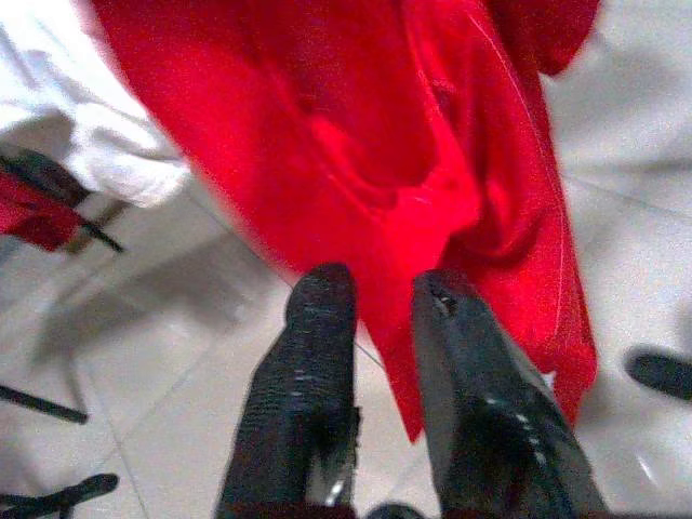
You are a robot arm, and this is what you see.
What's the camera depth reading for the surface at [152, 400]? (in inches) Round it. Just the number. 39
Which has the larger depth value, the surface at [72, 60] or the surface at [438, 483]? surface at [72, 60]
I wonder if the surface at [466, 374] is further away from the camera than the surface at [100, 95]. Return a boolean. False
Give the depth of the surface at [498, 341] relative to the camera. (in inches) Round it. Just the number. 3
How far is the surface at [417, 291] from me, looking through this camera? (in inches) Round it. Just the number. 3
